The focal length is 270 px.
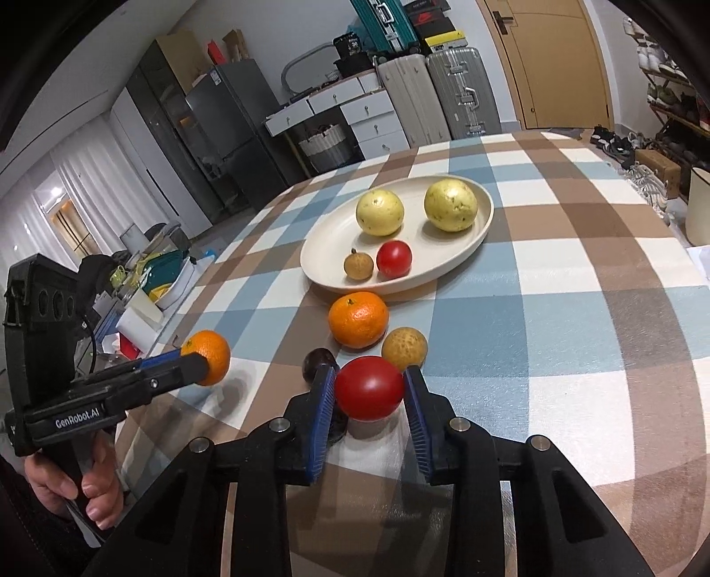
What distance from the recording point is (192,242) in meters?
3.244

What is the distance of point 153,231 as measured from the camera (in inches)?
66.84

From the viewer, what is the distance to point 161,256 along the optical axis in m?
0.781

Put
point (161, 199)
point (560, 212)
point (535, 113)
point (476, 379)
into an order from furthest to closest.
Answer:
point (161, 199)
point (535, 113)
point (560, 212)
point (476, 379)

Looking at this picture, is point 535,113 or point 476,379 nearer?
point 476,379

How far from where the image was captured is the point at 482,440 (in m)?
0.069

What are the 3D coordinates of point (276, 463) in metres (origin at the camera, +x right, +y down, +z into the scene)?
(-0.025, 0.043, 0.064)

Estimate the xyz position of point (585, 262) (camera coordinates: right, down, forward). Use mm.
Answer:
(172, -35, 162)

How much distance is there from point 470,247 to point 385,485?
0.537 feet

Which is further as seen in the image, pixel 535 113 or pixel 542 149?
pixel 535 113

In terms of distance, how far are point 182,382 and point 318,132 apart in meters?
2.397

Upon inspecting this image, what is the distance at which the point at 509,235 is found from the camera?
217 mm

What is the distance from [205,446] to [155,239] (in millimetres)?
1623

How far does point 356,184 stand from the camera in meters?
0.456

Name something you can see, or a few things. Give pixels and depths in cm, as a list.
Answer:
- red tomato [369,387]: 11.1 cm
- fridge [231,133]: 185.0 cm

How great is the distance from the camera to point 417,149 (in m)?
0.492

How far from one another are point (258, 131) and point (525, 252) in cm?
245.5

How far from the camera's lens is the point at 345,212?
0.327 metres
